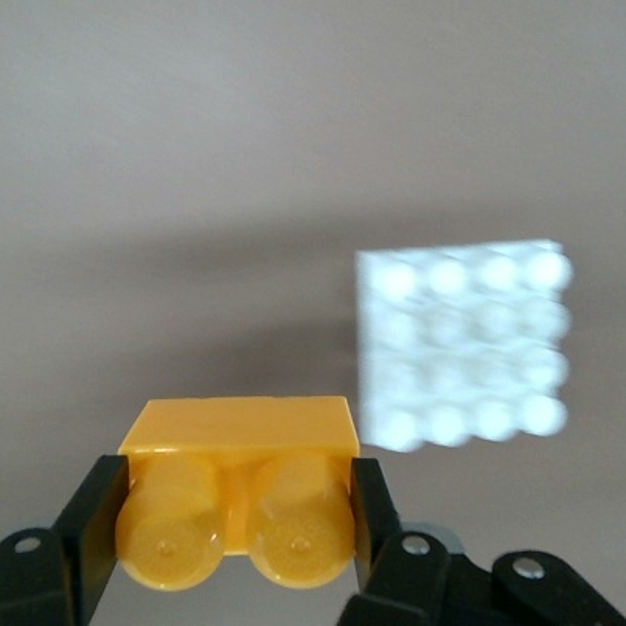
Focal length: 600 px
<question>Give your best guess for how wide the yellow block is. [centimeters] Roughly is fine.</question>
<answer>5 centimeters</answer>
<question>Please report the distance between the lens and the yellow block. [centimeters] Roughly is fine.</question>
<answer>15 centimeters</answer>
